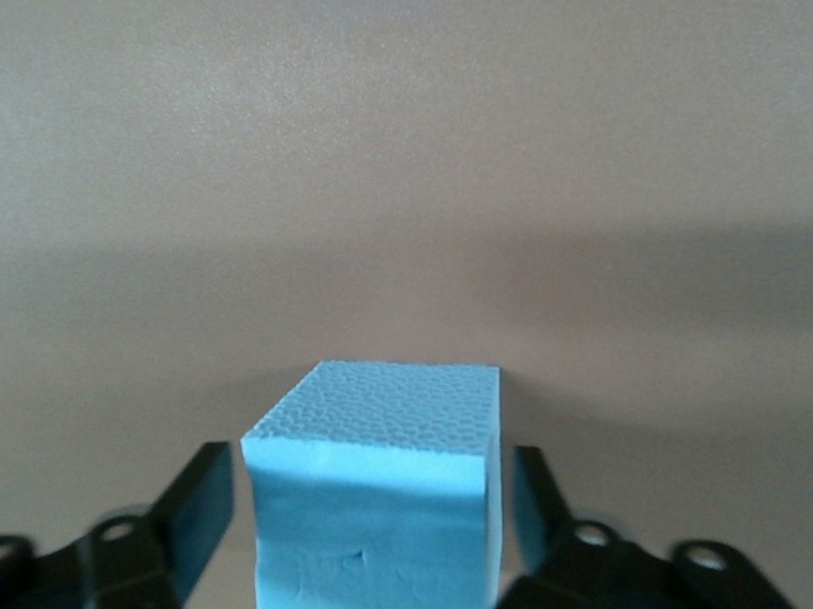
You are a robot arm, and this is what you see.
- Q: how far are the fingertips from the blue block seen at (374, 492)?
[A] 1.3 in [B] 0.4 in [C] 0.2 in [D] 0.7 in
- A
